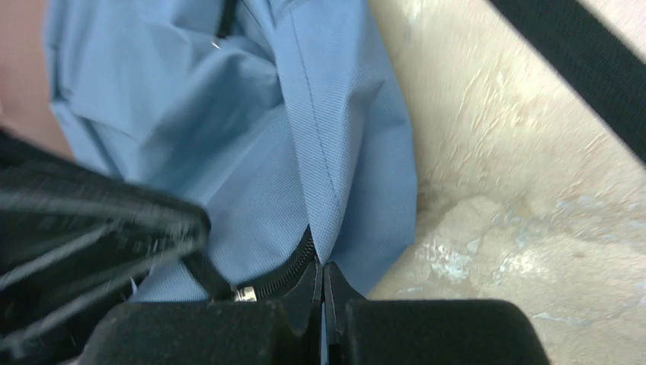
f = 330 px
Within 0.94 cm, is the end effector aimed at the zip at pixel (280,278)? No
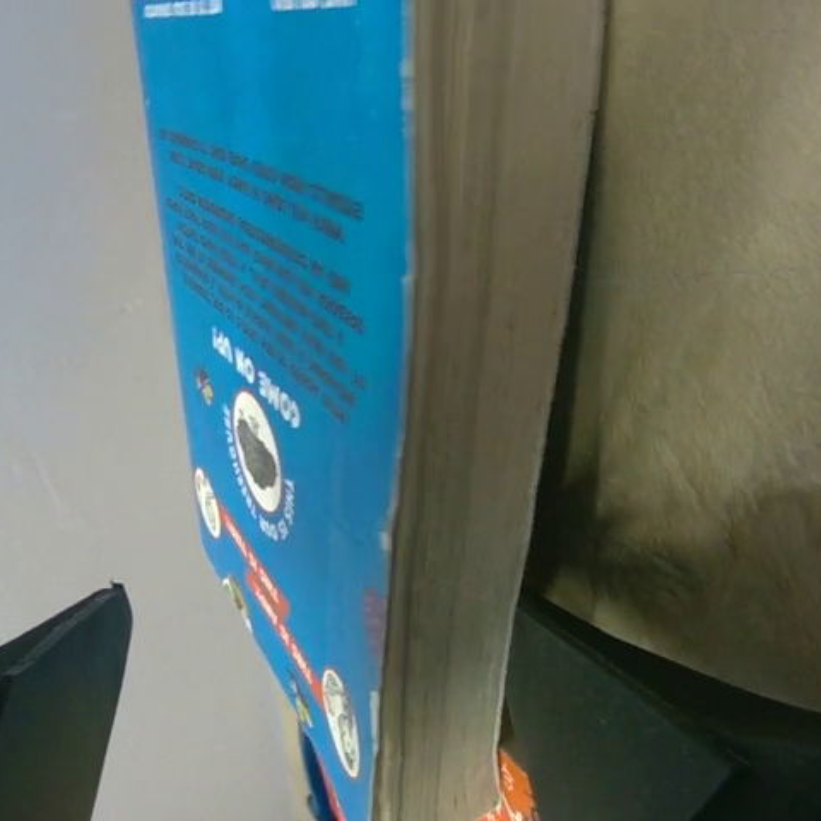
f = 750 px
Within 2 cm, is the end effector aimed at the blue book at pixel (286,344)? No
